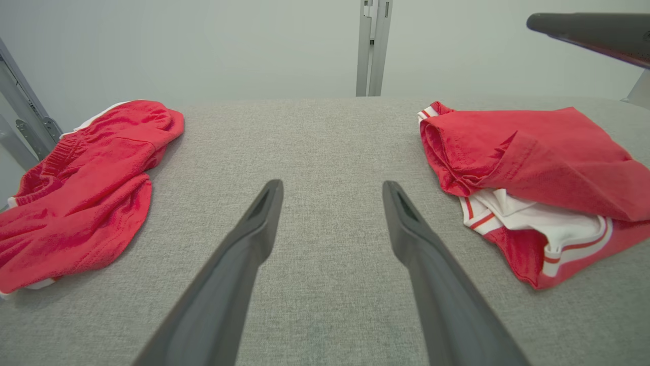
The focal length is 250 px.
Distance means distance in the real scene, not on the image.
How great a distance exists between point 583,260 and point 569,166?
0.074 metres

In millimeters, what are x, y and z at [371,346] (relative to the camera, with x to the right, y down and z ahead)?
(30, 108, 155)

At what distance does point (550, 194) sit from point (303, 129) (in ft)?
0.881

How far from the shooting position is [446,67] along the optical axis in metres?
0.741

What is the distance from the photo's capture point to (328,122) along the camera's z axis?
0.359 meters

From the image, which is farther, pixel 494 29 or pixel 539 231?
pixel 494 29

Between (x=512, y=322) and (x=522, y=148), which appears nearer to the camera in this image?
(x=512, y=322)

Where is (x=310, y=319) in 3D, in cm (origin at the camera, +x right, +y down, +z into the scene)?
(-0.9, 9.7, 16.6)

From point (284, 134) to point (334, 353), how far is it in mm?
252

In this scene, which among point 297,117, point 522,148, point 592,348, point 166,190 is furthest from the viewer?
point 297,117

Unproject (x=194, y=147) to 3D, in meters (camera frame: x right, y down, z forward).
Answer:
(-0.166, -0.035, 0.318)

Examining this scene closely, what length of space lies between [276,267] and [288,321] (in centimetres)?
4.0

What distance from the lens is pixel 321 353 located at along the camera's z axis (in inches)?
6.02

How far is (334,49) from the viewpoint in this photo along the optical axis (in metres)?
0.703

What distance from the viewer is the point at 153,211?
23.4 centimetres

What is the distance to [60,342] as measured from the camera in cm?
15.3

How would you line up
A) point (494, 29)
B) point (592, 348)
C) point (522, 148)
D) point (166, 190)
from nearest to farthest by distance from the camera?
point (592, 348) < point (522, 148) < point (166, 190) < point (494, 29)

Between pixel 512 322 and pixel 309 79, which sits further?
pixel 309 79

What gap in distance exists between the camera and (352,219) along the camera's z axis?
0.726 ft

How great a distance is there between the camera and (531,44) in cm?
71.1

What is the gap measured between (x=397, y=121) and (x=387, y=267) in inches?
9.19

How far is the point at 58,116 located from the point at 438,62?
3.957 ft

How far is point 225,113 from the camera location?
1.328 feet
